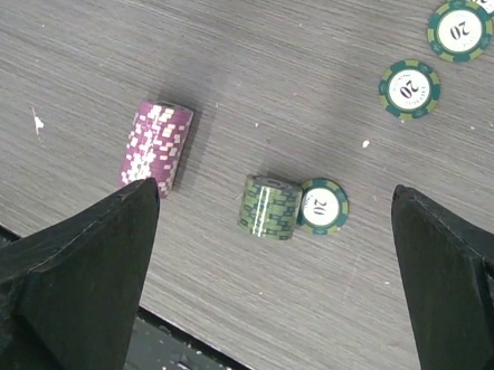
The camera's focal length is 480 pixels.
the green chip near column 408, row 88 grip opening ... 4.0 cm
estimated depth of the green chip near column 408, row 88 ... 32.4 cm
